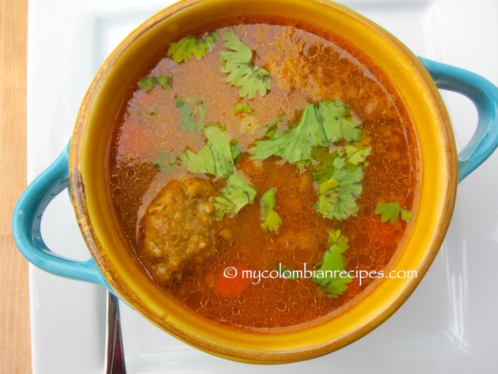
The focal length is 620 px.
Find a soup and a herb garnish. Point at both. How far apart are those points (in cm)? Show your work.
Soup: pixel (265, 173), depth ≈ 20.5 cm
Herb garnish: pixel (310, 133), depth ≈ 20.5 cm
Gap in the image plane ≈ 2.0 cm
Depth gap = 20.5 - 20.5 = 0.0 cm
Distance = √(gap in the image plane² + depth gap²) = √(2.0² + 0.0²) = 2.0 cm
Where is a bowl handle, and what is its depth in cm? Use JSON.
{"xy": [33, 222], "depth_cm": 19.6}
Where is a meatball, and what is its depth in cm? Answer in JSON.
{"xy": [178, 228], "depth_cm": 19.9}
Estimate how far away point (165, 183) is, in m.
0.205
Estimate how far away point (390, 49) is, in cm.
20.0
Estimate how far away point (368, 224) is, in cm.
20.7
